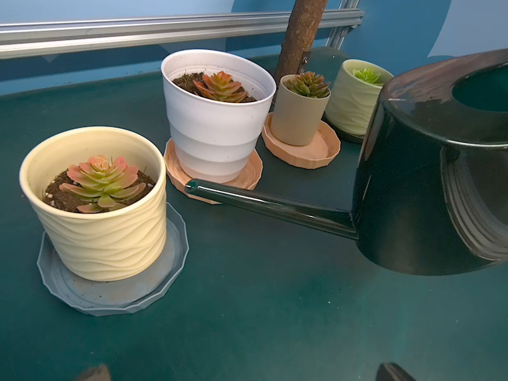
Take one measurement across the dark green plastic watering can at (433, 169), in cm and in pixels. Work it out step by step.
Real size ≈ 13.9 cm
Edge pixels: (408, 72), (460, 273)
Size in pixels = sqrt((460 - 408)^2 + (273 - 72)^2) = 208 px
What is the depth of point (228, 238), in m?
0.32
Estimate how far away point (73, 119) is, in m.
0.40
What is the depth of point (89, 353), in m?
0.23
